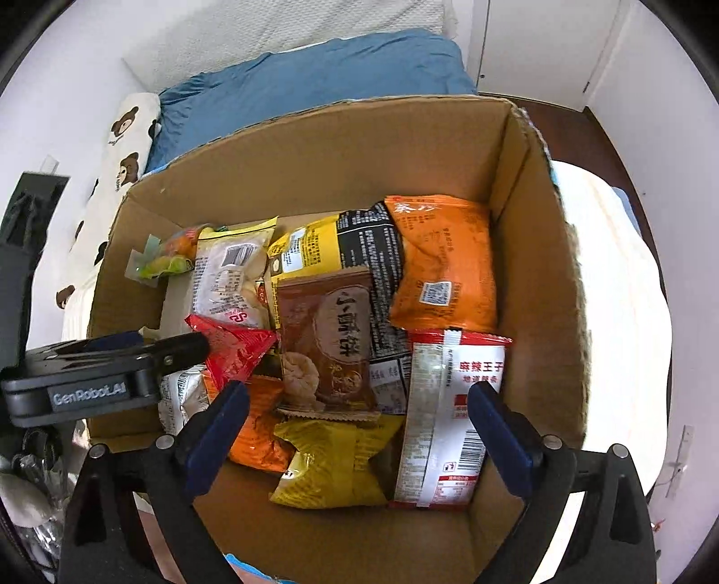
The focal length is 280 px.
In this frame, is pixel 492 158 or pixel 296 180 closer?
pixel 492 158

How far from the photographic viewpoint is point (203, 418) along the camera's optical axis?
82 millimetres

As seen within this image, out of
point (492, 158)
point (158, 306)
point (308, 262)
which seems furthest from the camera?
point (158, 306)

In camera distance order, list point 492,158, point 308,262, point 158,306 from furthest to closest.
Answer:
point 158,306, point 308,262, point 492,158

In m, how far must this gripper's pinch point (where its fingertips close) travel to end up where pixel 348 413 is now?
0.056

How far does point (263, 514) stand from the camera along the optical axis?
0.148 meters

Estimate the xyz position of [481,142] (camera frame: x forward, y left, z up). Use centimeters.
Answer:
(14.6, -8.1, 10.1)

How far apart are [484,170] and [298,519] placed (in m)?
0.287

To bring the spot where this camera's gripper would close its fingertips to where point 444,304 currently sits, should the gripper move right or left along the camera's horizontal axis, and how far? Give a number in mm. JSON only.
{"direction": "right", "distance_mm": 54}

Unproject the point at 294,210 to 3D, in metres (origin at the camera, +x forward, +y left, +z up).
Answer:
(0.247, 0.059, 0.083)

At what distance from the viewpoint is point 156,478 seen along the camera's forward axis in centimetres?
5.1

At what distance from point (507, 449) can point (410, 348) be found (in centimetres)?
10.4

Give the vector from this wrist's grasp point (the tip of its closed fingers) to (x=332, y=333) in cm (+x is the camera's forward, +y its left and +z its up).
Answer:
(4.8, 1.7, 1.4)

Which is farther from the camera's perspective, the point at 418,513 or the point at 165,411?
the point at 165,411

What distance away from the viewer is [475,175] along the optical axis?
0.584 feet

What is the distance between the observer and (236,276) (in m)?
0.225

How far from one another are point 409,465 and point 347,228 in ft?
0.593

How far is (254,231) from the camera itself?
237 mm

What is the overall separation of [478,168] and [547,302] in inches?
4.37

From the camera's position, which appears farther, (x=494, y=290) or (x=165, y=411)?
(x=165, y=411)

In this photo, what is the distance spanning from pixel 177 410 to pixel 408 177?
0.297 meters

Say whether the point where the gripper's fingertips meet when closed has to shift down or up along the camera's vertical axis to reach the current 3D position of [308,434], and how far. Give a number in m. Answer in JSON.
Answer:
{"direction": "down", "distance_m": 0.056}

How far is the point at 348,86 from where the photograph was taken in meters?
0.623

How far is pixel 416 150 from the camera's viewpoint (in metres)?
0.164

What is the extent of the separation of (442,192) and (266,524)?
0.283 metres

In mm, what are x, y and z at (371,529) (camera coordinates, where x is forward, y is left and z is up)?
(147, -11, -166)

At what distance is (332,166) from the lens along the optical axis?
18.7 centimetres
